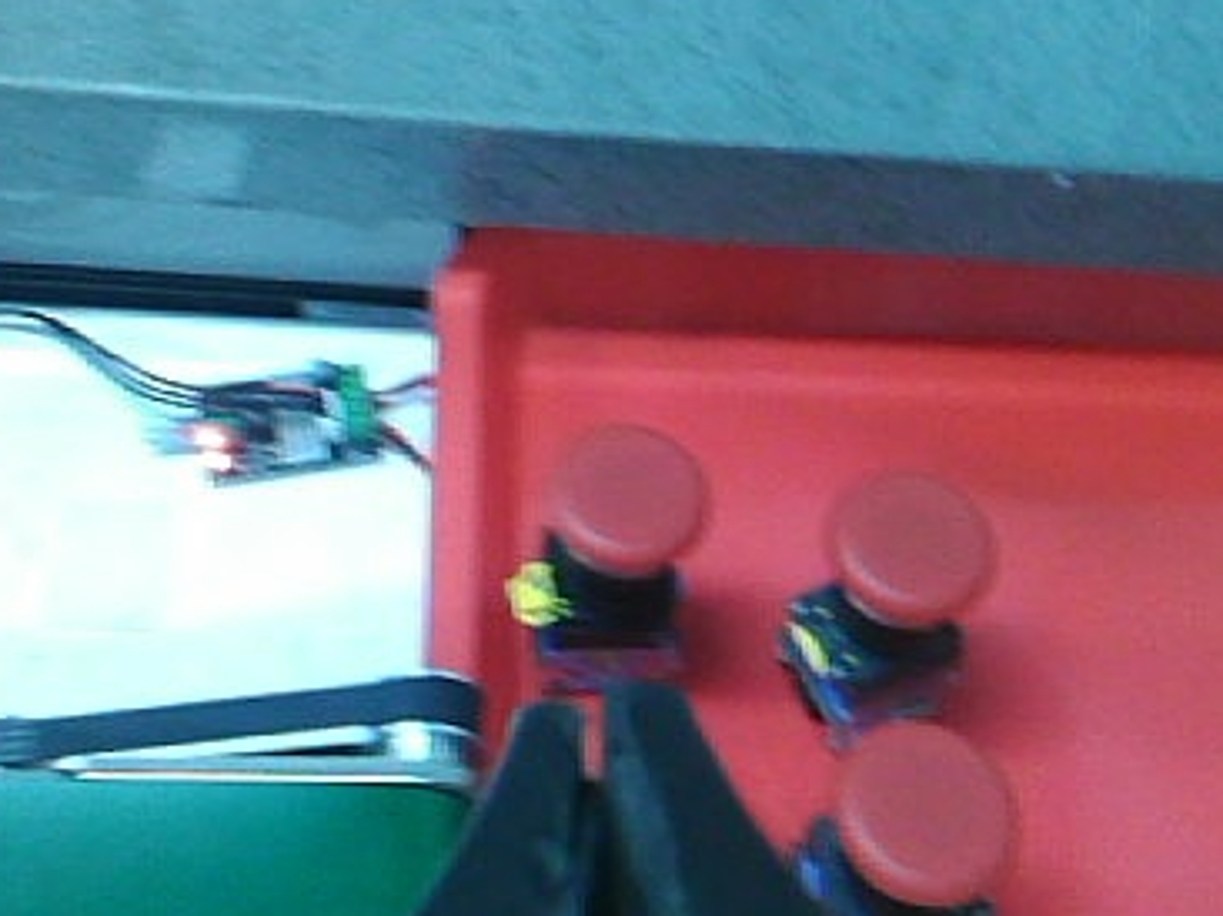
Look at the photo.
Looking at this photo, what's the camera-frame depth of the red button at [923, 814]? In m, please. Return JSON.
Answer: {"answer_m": 0.331}
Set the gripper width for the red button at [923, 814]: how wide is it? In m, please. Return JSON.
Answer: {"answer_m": 0.036}
